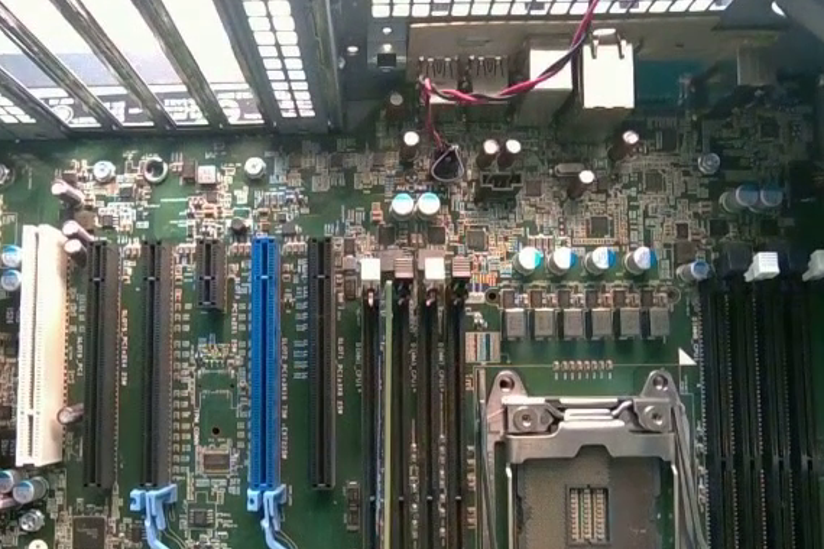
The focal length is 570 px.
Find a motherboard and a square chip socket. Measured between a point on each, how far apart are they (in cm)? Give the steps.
Motherboard: pixel (285, 357), depth ~ 21.2 cm
Square chip socket: pixel (603, 517), depth ~ 20.4 cm
Gap in the image plane ~ 12.9 cm
Depth gap = 21.2 - 20.4 = 0.8 cm
Distance = sqrt(gap in the image plane**2 + depth gap**2) = sqrt(12.9**2 + 0.8**2) = 12.9 cm
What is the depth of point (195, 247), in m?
0.215
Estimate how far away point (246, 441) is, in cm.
21.1
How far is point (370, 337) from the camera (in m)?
0.210
